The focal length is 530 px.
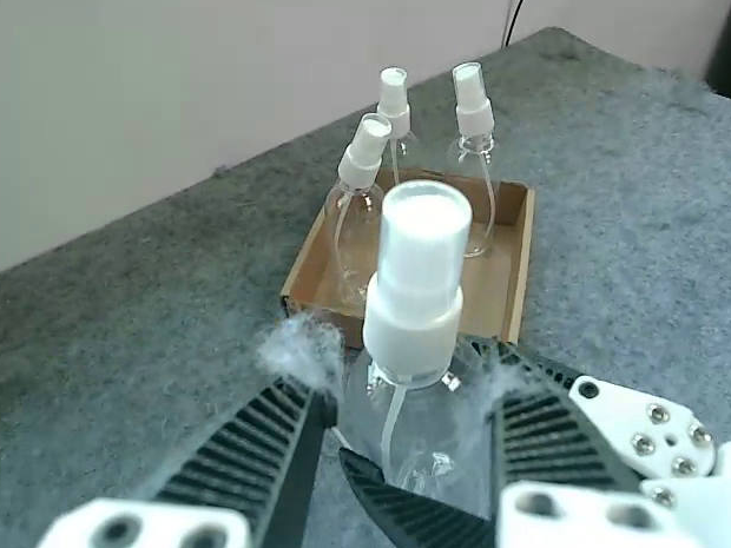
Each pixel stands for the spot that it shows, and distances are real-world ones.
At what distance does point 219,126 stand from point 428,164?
19.8 centimetres

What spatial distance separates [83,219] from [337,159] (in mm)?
236

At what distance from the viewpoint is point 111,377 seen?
37.8cm

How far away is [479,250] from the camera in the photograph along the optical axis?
0.432 m

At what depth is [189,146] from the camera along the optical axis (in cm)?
48.1

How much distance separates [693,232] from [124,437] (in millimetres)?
445

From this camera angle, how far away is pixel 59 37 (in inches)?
14.68

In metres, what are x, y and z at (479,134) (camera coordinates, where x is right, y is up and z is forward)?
(0.075, 0.091, 0.348)

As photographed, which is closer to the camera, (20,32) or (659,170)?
(20,32)

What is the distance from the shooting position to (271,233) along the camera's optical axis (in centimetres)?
46.6

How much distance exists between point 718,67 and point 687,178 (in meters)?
0.698

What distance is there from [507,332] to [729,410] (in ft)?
0.461

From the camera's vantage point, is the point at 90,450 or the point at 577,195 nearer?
the point at 90,450

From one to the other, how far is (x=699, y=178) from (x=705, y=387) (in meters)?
0.217

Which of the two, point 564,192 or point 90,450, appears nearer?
point 90,450

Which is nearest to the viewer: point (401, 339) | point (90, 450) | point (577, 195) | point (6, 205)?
point (401, 339)

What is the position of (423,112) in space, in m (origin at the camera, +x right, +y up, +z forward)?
(0.064, 0.176, 0.578)

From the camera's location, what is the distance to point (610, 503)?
0.076 meters

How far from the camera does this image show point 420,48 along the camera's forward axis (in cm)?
58.1

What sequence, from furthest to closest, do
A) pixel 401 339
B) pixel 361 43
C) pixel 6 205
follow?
pixel 361 43
pixel 6 205
pixel 401 339

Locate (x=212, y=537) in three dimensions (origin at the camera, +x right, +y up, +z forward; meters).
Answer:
(-0.021, -0.037, 0.075)

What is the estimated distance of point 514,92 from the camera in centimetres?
58.9

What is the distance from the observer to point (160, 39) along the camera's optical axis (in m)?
0.414
